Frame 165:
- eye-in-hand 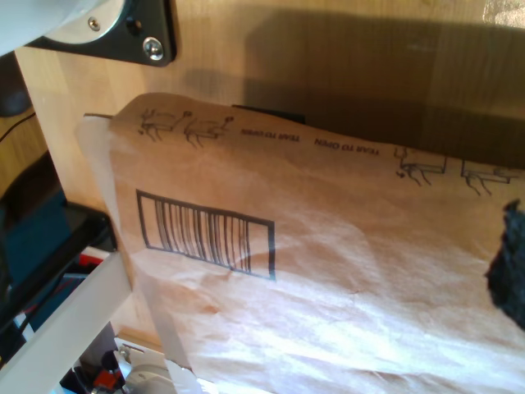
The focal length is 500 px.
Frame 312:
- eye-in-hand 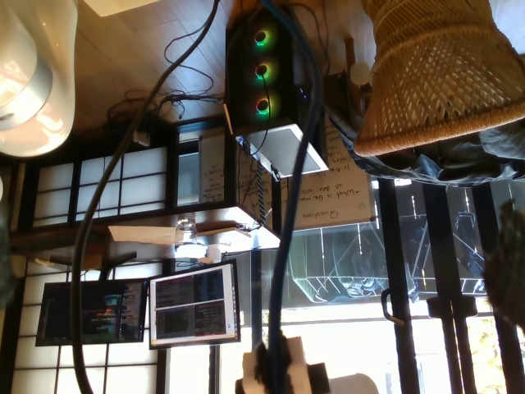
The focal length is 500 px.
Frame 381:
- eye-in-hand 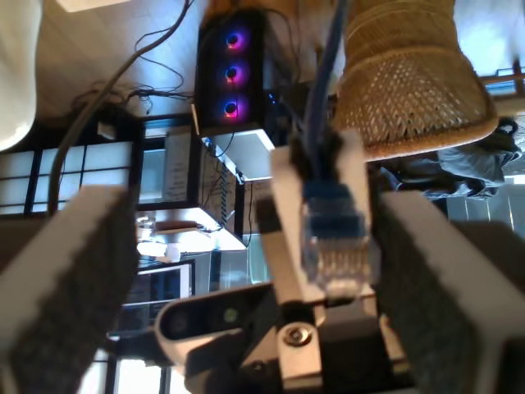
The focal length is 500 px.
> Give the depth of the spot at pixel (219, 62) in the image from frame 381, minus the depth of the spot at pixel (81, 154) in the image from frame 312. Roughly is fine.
-0.98 m.
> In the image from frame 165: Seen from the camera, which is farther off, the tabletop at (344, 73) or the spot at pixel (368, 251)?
The tabletop at (344, 73).
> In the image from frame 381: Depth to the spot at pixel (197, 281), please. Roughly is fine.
2.56 m.
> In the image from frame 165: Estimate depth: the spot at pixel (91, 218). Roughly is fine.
0.46 m.
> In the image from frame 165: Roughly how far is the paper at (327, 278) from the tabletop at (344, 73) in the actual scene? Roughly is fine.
0.12 m.
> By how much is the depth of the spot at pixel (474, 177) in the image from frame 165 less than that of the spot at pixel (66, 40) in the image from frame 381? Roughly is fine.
1.82 m.
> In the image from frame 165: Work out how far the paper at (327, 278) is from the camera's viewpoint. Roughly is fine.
0.23 m.
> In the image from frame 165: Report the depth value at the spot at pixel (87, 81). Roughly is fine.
0.37 m.
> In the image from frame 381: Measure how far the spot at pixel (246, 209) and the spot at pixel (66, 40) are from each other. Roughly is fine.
1.05 m.
